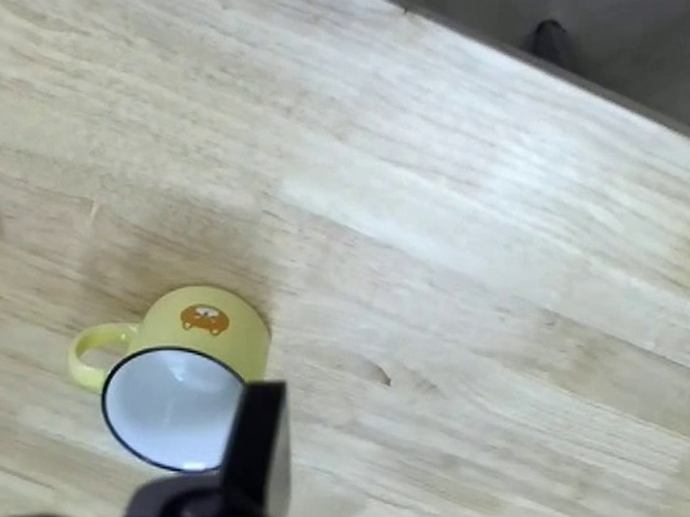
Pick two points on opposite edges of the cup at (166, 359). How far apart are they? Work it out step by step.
Physical span ~ 11.1 cm
Endpoints: (125, 446), (203, 285)
Span in the image = sqrt((203 - 125)**2 + (446 - 285)**2) = 179 px
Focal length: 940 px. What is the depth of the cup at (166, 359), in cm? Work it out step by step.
Depth = focal length * physical span / span in the image = 940 * 11.1 / 179 = 58.3 cm
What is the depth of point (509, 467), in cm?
68.9
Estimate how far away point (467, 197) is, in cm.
57.8
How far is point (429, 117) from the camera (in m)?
0.553
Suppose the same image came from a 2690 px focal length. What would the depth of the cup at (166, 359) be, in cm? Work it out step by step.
Depth = focal length * physical span / span in the image = 2690 * 11.1 / 179 = 166.8 cm
